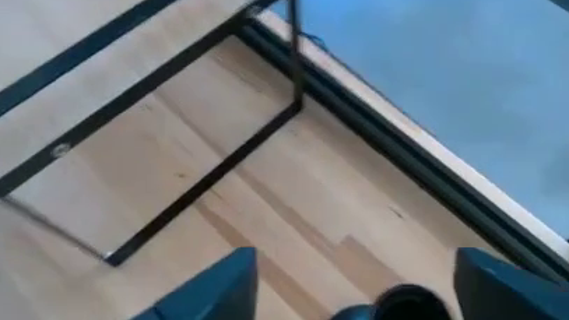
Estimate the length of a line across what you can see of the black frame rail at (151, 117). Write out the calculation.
Actual span ≈ 20.3 cm
Edges: (11, 208), (298, 24)
Apparent span = √((298 - 11)² + (208 - 24)²) = 341 px
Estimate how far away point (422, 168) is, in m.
0.366
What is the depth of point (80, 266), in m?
0.345
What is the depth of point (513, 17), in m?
1.578
